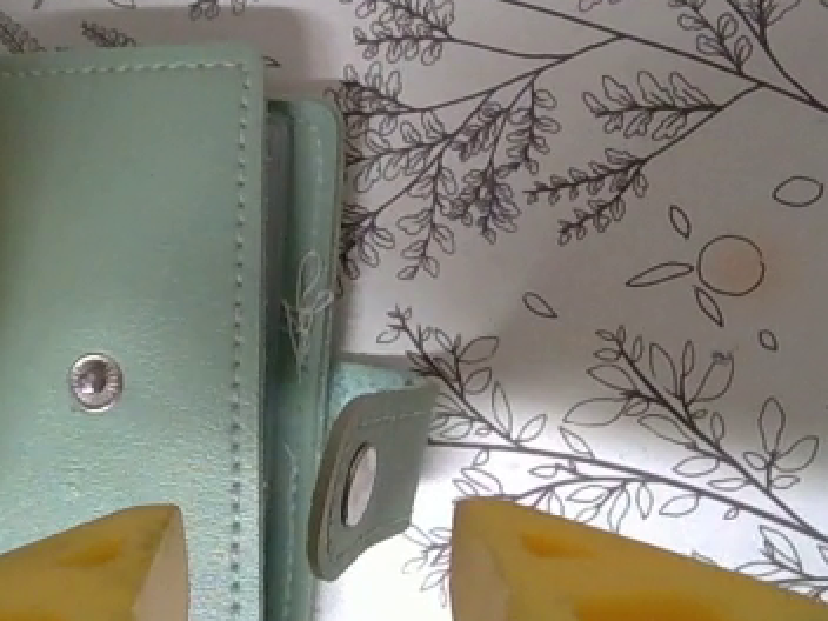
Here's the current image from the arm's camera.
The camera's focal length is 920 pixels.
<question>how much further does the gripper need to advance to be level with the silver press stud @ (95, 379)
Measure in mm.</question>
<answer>Approx. 48 mm</answer>
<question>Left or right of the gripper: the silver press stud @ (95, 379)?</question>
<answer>Left</answer>
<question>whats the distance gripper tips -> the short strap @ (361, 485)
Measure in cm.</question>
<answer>Approx. 2.6 cm</answer>
